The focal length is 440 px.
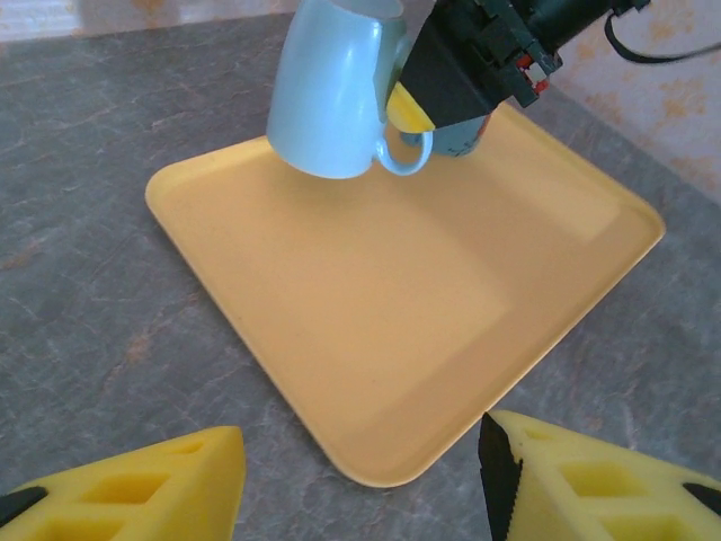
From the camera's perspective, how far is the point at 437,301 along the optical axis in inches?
12.35

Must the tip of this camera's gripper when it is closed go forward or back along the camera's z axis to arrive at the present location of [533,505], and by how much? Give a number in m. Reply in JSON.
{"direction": "back", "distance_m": 0.027}

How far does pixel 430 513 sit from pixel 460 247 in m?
0.193

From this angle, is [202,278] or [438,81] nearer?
[438,81]

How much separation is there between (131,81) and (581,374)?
44.5cm

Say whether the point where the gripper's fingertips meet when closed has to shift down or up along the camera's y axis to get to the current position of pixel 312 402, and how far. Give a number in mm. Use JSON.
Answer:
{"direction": "down", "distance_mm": 40}

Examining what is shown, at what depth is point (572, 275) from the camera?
1.169 ft

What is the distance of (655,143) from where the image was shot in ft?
1.895

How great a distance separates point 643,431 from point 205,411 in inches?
10.81

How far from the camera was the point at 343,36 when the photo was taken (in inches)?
9.65

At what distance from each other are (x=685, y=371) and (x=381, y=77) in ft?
0.991

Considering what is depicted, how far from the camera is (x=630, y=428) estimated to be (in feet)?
0.935

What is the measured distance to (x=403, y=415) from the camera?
0.258 m

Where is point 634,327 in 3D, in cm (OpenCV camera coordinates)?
(21.6, 4.3, 33.9)

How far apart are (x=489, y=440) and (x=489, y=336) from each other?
22.8cm

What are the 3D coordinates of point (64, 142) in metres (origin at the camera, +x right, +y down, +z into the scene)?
(-0.224, -0.099, 0.338)

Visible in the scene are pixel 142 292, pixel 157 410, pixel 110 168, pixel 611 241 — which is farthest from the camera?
pixel 611 241

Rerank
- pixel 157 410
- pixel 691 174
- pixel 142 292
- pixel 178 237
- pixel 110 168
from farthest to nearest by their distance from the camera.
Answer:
1. pixel 691 174
2. pixel 110 168
3. pixel 178 237
4. pixel 142 292
5. pixel 157 410

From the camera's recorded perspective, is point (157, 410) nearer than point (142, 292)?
Yes

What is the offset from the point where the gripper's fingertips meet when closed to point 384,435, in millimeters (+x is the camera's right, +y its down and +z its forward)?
(16, 58, 155)

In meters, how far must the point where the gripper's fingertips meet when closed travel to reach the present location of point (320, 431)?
0.160

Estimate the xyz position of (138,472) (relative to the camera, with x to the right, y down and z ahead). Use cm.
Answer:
(-3.6, 3.3, 7.2)

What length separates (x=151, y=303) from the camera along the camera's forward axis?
0.892ft

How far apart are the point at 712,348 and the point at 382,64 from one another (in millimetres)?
329

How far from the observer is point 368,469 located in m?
0.236

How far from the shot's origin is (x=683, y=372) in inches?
12.66

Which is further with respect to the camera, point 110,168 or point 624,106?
point 624,106
